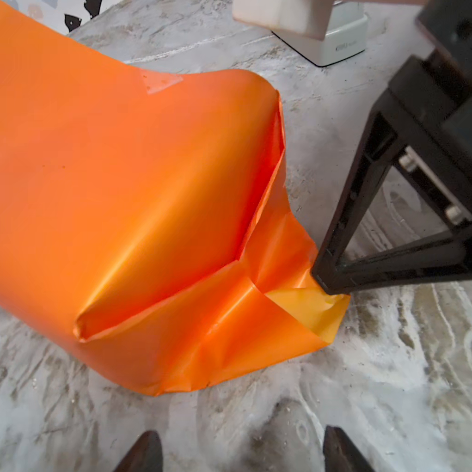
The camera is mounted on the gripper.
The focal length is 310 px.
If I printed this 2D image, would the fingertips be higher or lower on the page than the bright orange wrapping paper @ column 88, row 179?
In the 2D image, the fingertips appear lower than the bright orange wrapping paper @ column 88, row 179.
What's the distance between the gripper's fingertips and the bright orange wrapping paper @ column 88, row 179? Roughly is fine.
Around 0.11 metres to the bright orange wrapping paper @ column 88, row 179.
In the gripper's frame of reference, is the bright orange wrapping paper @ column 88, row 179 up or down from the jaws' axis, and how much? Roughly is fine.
The up/down move of the end effector in its own frame that lines it up with the bright orange wrapping paper @ column 88, row 179 is 0.06 metres up.
